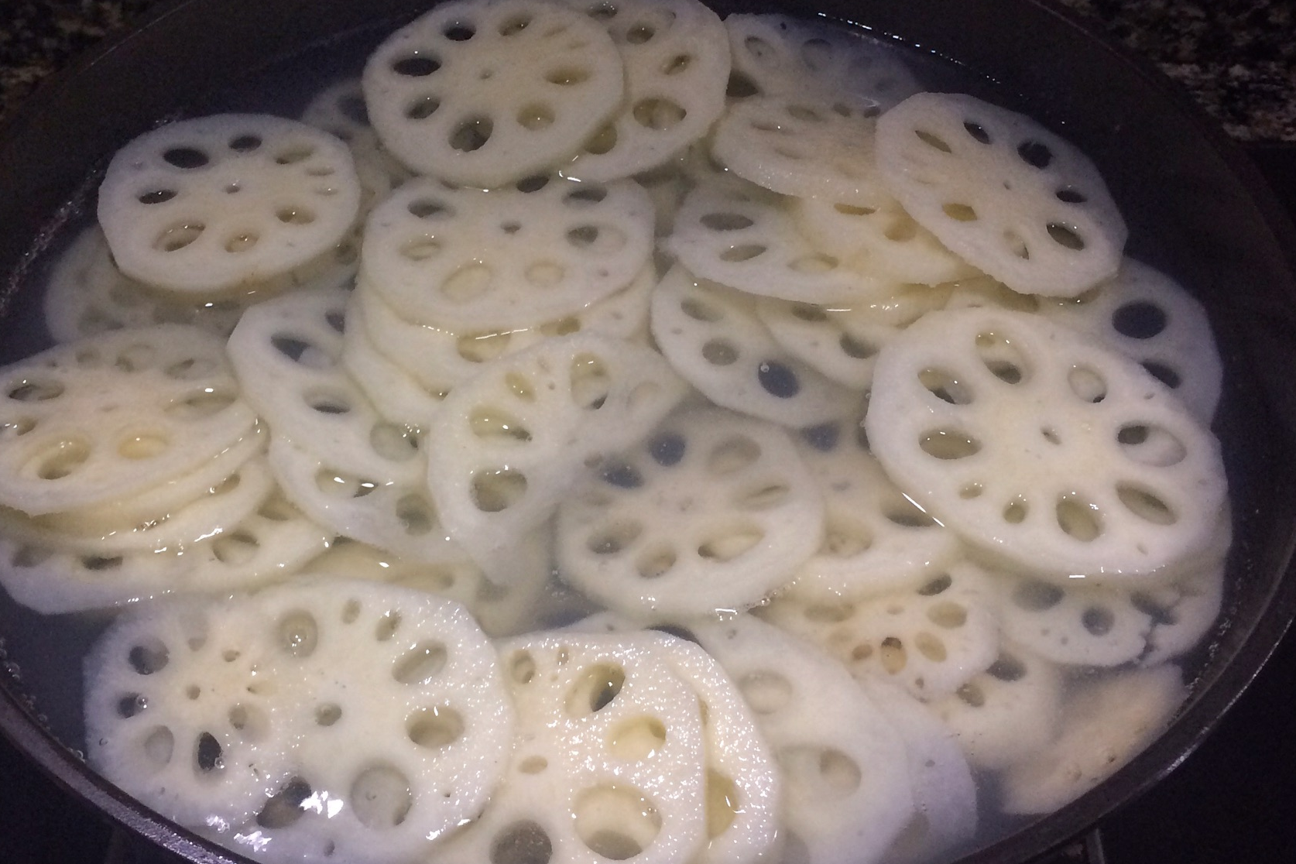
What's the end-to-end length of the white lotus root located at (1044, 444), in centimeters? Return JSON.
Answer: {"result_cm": 6.8}
